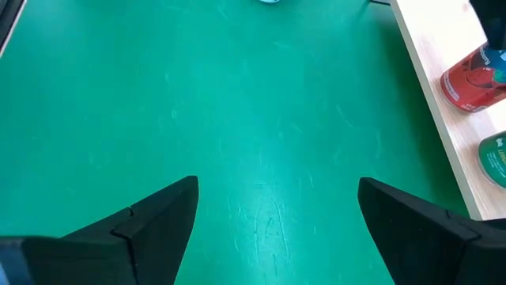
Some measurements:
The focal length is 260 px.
If the photo is cropped starting at the lower edge, would the green Sprite can @ <492, 145> be removed before the red can @ <473, 81>?
yes
Nudging the green Sprite can @ <492, 145> sideways with fingers on its right side in the camera's view: toward the gripper or away from the gripper?
toward the gripper
In the camera view, which side of the green Sprite can @ <492, 145>, right or left, faces toward the gripper?
left
Sweeping upward from the bottom border of the picture, would the green Sprite can @ <492, 145> be reached after the red can @ <473, 81>?
no
